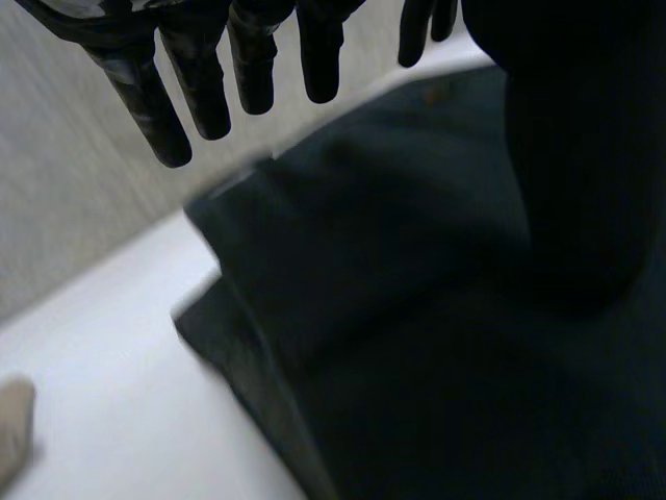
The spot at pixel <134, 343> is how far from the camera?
The depth is 283 mm.
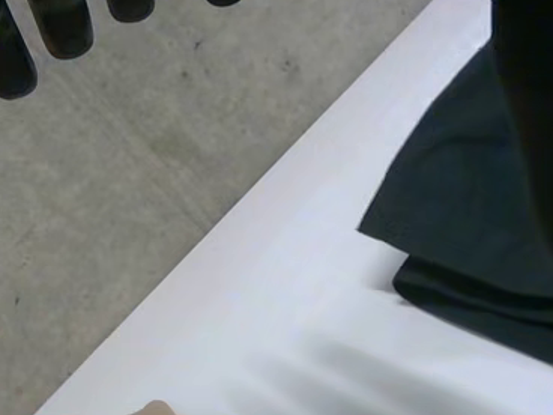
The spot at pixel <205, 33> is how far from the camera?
The depth is 693 mm.
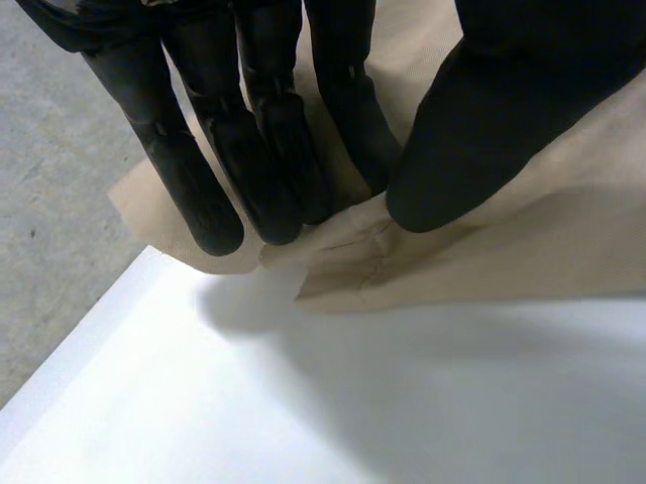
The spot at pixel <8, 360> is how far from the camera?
The depth is 428 mm.
